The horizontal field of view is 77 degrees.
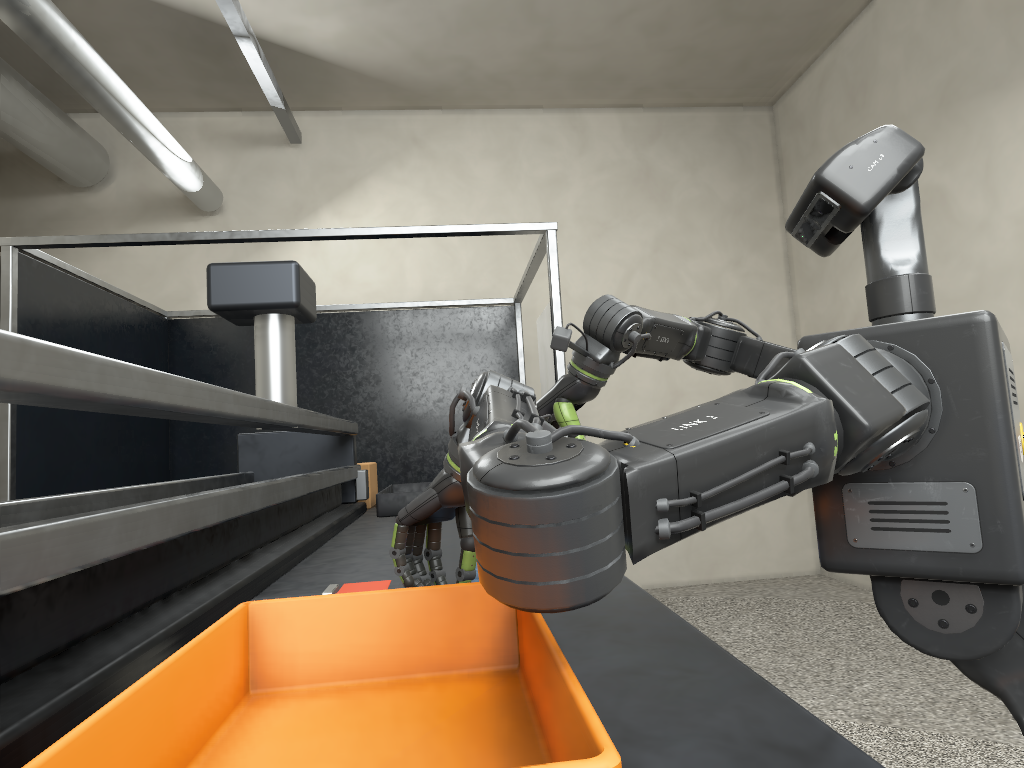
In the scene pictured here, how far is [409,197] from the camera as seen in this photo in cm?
486.2

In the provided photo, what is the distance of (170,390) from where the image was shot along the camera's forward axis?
80.6 centimetres

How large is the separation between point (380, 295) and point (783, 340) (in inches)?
122.48

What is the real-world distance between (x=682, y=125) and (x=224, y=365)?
12.767 feet

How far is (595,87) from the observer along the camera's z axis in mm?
4777

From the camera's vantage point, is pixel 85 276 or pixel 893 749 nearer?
pixel 893 749

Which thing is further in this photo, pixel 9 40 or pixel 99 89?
pixel 9 40

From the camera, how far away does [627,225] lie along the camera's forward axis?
196.99 inches

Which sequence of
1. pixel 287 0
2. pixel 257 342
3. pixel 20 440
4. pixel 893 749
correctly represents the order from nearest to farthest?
pixel 257 342 < pixel 893 749 < pixel 20 440 < pixel 287 0

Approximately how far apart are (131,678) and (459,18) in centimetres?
412.4

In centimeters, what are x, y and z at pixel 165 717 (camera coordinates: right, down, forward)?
(-23.0, 22.1, 42.9)

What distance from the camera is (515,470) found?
0.362 meters

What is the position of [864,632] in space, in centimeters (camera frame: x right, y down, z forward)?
(189.0, 133.2, 346.6)

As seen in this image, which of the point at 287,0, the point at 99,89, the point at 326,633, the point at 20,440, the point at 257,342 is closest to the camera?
the point at 326,633

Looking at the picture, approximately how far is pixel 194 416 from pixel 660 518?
76.3cm

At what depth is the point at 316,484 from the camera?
1.642m

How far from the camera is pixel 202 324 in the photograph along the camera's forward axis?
14.373ft

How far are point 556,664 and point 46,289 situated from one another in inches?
137.96

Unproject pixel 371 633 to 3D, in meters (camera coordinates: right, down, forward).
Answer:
(-0.134, 0.238, 0.617)

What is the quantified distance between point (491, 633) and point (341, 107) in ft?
16.280

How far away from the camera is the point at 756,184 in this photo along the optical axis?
513.9cm

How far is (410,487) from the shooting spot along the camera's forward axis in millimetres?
2778

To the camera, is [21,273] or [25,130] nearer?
[21,273]
